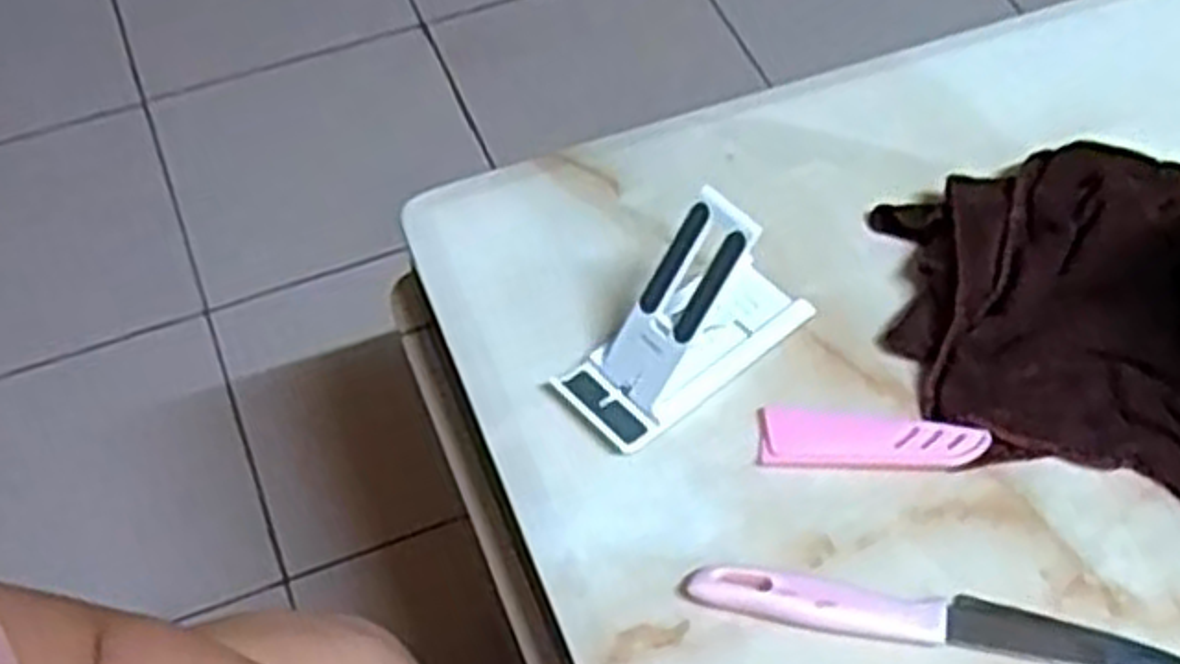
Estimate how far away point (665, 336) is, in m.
0.510
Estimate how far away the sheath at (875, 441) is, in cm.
53.7
